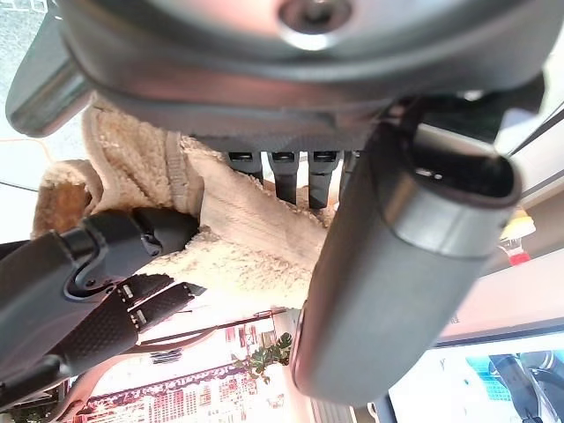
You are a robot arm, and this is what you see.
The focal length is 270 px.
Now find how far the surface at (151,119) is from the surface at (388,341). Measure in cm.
8.4
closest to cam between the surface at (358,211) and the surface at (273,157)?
surface at (358,211)
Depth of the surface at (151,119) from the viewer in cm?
7.1
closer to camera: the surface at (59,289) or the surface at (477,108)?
surface at (477,108)
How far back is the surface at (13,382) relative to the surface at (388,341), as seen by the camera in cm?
7.3
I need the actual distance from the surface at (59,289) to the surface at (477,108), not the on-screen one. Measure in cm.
17.6
